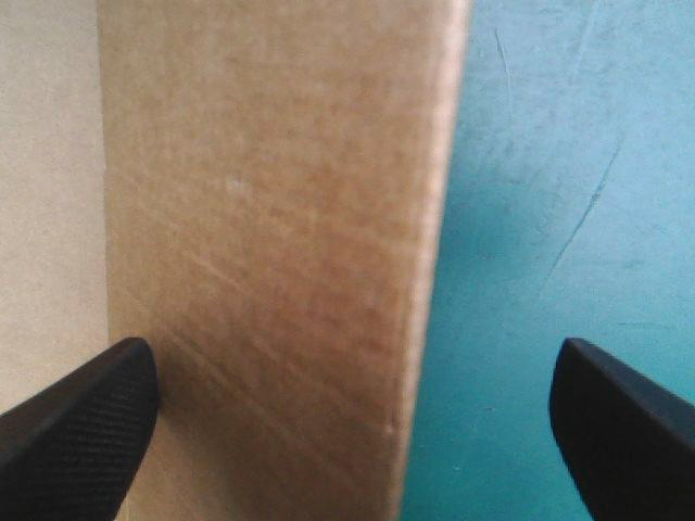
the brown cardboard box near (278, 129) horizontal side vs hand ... Left.
